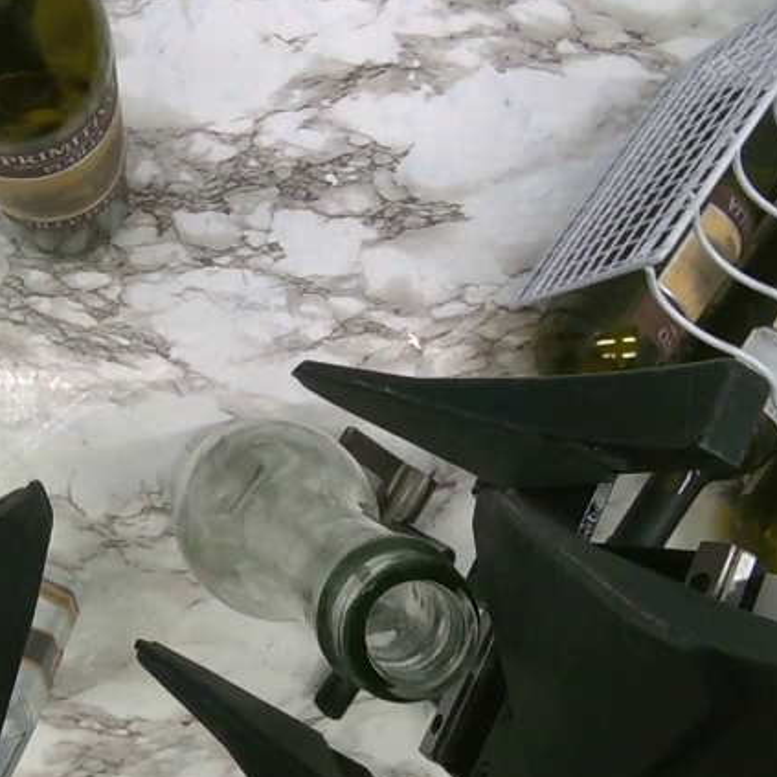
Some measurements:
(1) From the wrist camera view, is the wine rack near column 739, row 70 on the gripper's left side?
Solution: No.
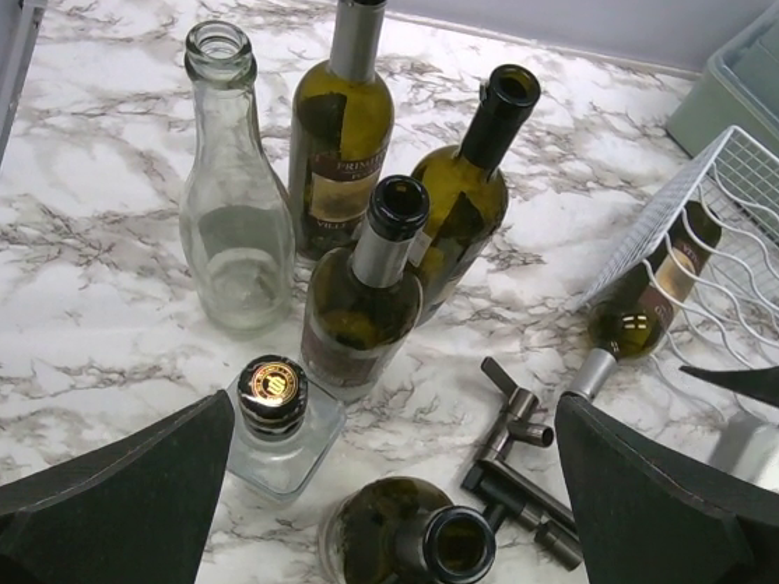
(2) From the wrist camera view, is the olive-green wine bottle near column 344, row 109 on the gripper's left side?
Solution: Yes.
